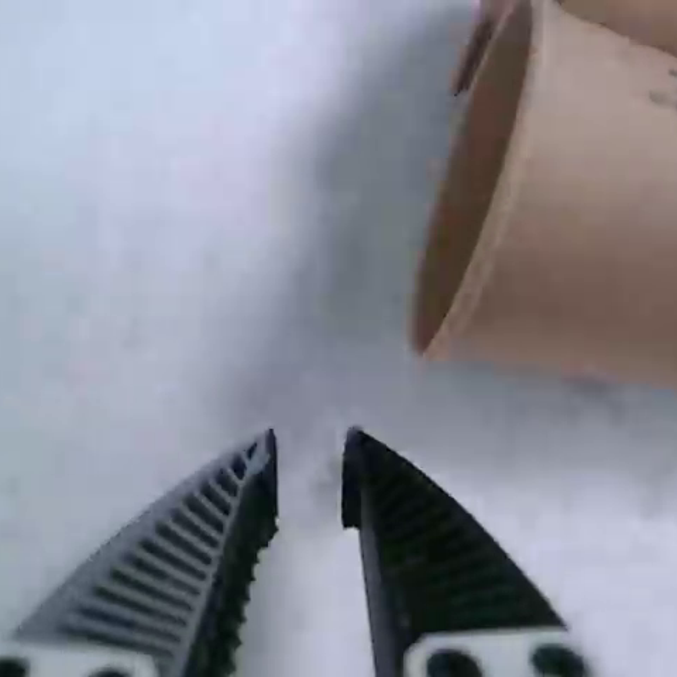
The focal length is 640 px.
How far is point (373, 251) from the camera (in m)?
0.149
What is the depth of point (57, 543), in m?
0.134
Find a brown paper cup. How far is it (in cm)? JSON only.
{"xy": [597, 247], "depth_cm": 9.3}
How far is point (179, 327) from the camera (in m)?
0.144
